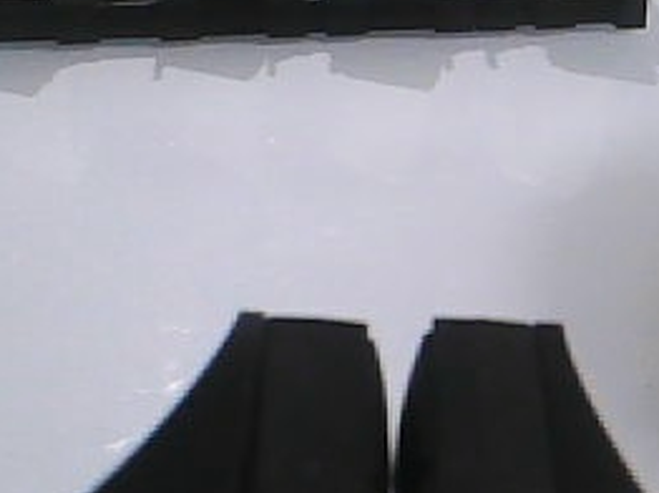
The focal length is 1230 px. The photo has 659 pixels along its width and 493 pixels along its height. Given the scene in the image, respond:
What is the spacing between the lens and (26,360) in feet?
1.702

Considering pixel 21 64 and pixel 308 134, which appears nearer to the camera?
pixel 308 134

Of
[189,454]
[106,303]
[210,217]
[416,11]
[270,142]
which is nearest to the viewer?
[189,454]

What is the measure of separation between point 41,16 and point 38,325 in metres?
0.229

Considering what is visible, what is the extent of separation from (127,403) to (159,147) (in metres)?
0.168

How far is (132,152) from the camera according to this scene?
624 mm

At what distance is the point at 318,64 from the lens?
2.221 ft

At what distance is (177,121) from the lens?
0.640m

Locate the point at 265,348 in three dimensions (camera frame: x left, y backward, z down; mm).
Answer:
(6, -113, 9)

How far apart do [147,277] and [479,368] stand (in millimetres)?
452

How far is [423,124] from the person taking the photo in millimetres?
629

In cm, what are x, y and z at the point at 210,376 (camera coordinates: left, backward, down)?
(1.0, -10.9, 1.1)

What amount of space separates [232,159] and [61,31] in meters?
0.151

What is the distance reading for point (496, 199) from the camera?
58.2cm

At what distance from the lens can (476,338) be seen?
11.4cm

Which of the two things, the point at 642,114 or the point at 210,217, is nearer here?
the point at 210,217

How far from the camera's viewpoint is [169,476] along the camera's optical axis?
0.094 metres

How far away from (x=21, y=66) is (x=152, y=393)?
0.264 meters

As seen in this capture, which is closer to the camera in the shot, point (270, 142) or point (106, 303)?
point (106, 303)

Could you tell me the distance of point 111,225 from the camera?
58.1cm

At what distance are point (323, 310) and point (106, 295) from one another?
0.312ft

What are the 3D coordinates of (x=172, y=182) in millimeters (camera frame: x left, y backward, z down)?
(76, -603, -31)

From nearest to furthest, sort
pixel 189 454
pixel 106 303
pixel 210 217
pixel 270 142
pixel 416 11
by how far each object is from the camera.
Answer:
pixel 189 454
pixel 106 303
pixel 210 217
pixel 270 142
pixel 416 11
